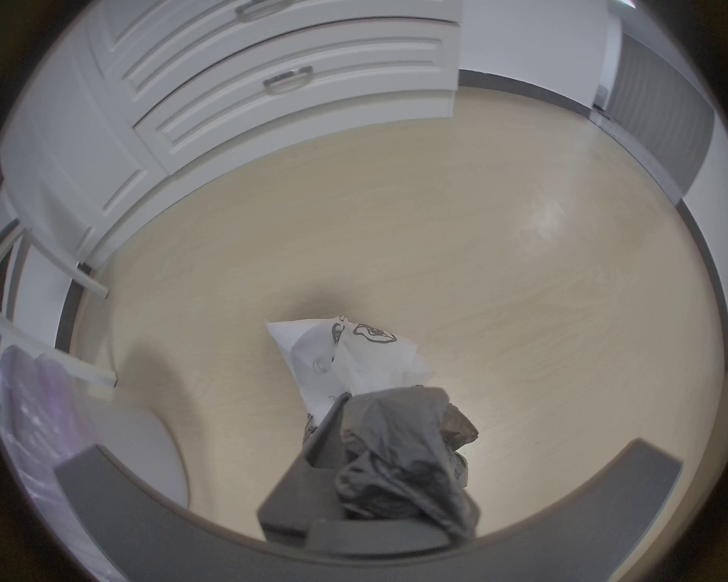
the spot at pixel (x=444, y=298) observed depth = 19.8 cm
the spot at pixel (x=485, y=315) distance from viewpoint = 18.4 cm
measured depth of the spot at pixel (x=456, y=241) = 22.7 cm
sensor-to-spot at pixel (x=438, y=289) distance = 20.3 cm
viewer distance to the spot at pixel (x=446, y=189) = 27.1 cm
the spot at pixel (x=348, y=120) camera range = 39.3 cm
